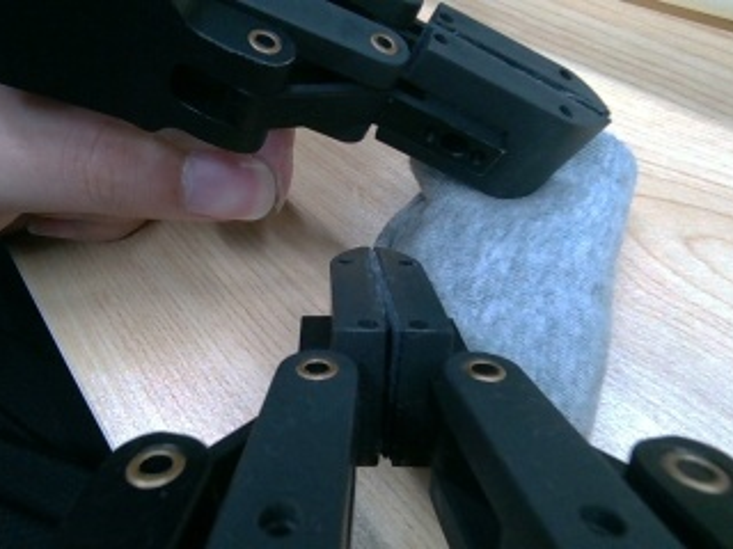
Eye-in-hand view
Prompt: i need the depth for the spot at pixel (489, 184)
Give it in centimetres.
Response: ~10.6 cm

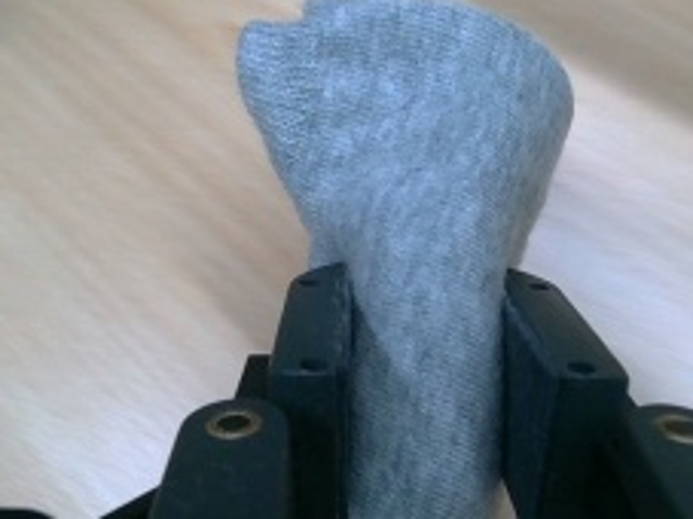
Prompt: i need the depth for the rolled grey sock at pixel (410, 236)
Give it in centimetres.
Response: ~9.1 cm

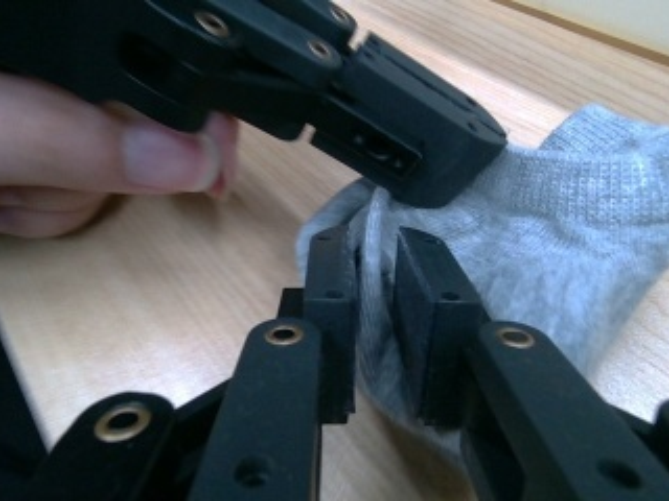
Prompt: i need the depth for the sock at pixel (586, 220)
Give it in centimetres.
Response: ~8.2 cm

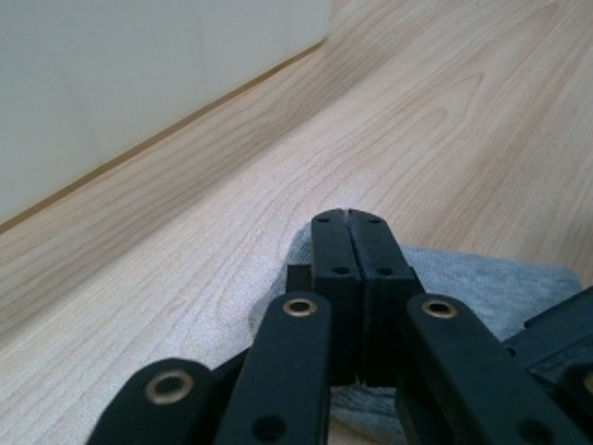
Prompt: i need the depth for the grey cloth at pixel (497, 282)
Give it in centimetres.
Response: ~11.5 cm

